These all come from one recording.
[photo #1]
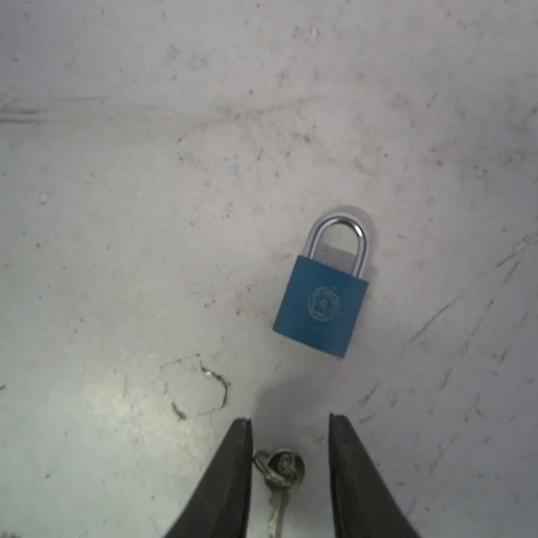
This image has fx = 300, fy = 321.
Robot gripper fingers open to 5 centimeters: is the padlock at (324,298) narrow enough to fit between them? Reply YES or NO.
YES.
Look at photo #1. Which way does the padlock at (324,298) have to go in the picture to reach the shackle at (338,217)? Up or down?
Up.
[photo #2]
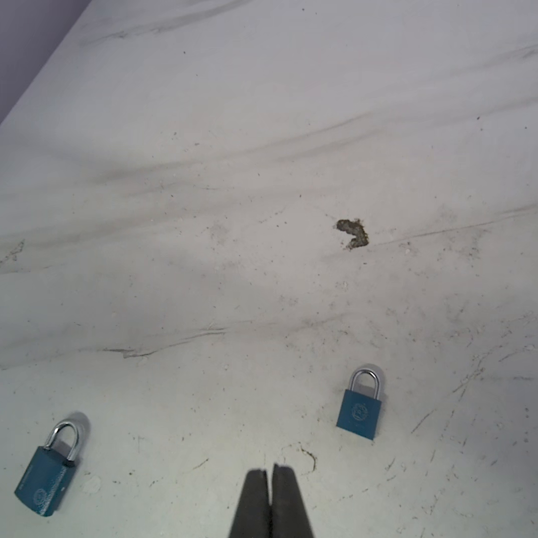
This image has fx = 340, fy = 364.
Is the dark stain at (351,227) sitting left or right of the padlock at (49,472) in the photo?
Right.
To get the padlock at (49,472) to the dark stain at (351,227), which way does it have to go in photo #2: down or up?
Up.
